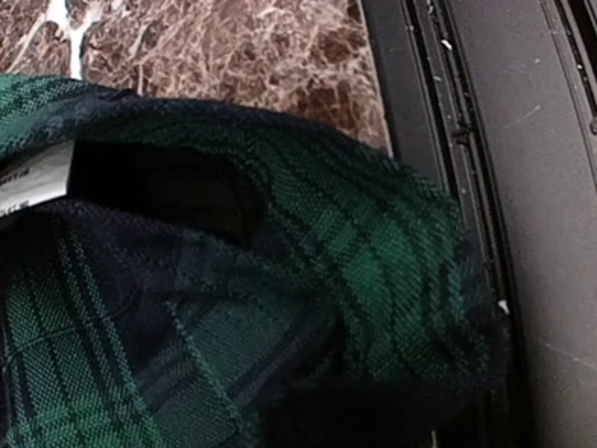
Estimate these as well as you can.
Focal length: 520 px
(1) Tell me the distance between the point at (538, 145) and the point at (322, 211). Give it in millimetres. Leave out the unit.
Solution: 44
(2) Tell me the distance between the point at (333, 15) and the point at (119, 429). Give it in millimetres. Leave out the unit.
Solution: 105
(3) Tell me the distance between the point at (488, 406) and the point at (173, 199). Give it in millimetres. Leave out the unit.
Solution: 76
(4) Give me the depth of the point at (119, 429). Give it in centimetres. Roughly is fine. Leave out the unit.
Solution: 10
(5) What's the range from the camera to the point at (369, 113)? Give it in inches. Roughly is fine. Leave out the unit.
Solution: 4
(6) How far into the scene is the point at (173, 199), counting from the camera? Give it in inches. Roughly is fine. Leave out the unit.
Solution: 4
